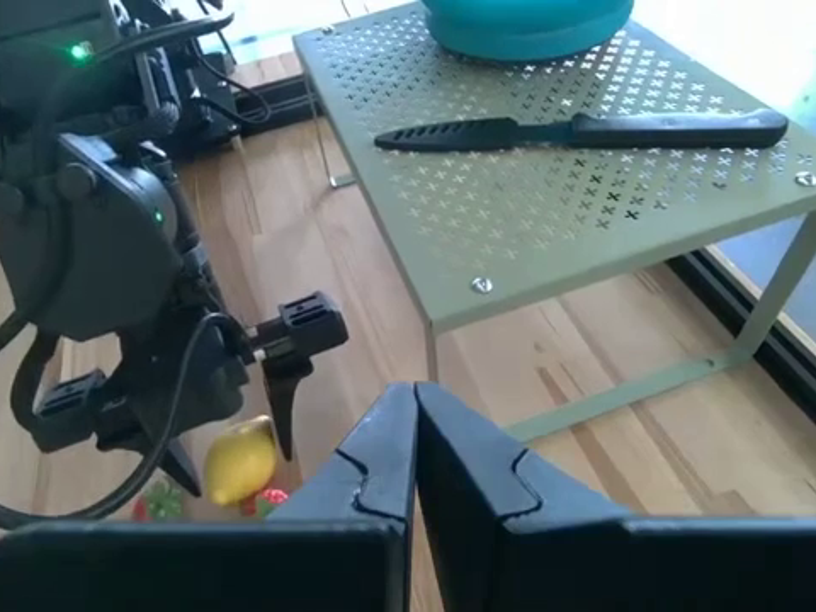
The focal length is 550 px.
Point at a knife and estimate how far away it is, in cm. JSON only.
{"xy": [672, 130], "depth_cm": 29.1}
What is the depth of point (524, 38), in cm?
34.1
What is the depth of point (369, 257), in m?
0.488
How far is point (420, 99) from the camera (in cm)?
36.0
